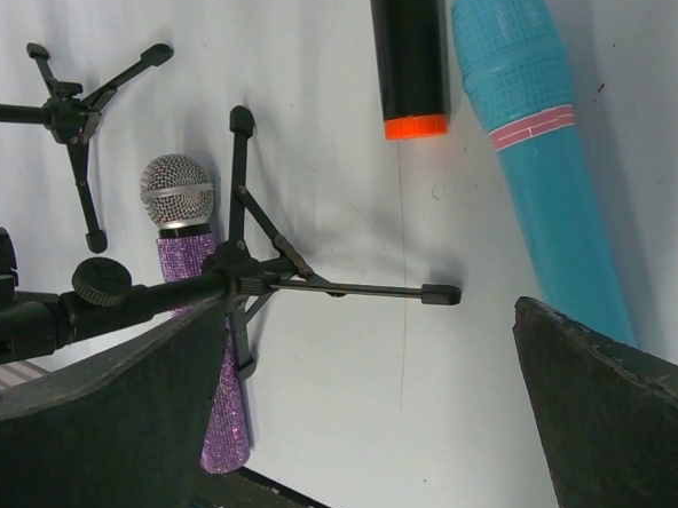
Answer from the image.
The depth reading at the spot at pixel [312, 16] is 0.301 meters.
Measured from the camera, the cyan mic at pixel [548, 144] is 0.198 meters away.
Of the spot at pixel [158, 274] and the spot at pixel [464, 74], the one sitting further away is the spot at pixel [158, 274].
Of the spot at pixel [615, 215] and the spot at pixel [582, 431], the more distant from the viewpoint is the spot at pixel [615, 215].
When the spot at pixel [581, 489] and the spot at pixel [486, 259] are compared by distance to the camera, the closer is the spot at pixel [581, 489].
